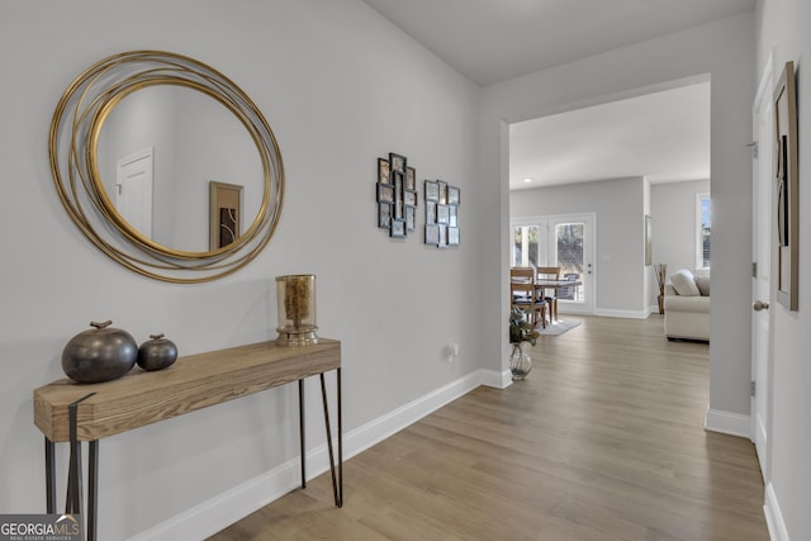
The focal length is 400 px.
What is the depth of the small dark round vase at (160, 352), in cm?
141.1
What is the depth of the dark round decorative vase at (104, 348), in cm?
123.3
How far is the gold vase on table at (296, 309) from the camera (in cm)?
187.8
